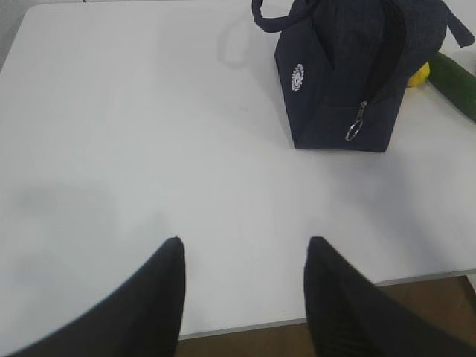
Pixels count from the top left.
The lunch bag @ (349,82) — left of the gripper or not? No.
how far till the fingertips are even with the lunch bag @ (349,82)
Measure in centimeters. 29.4 cm.
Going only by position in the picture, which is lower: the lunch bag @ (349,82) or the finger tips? The finger tips.
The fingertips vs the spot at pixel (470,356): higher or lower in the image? Higher.
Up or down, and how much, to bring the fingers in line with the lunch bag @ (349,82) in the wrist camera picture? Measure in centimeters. 1.9 cm up.
